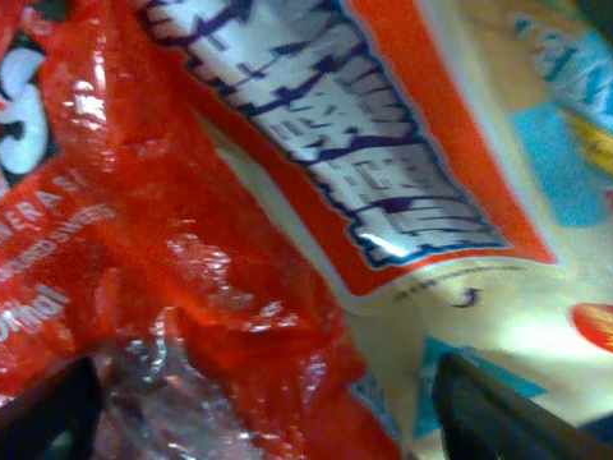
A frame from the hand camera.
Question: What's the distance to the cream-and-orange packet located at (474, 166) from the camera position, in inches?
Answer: Approximately 2.7 in

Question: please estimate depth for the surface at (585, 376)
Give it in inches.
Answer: Approximately 4.0 in

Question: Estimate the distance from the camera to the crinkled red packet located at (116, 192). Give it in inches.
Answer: Approximately 2.8 in

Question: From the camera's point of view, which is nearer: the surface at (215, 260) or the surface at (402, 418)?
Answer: The surface at (215, 260)

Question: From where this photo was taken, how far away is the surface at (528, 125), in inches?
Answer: Approximately 2.6 in

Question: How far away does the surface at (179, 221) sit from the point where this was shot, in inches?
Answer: Approximately 2.9 in

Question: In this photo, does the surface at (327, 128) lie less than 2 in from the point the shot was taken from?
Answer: No

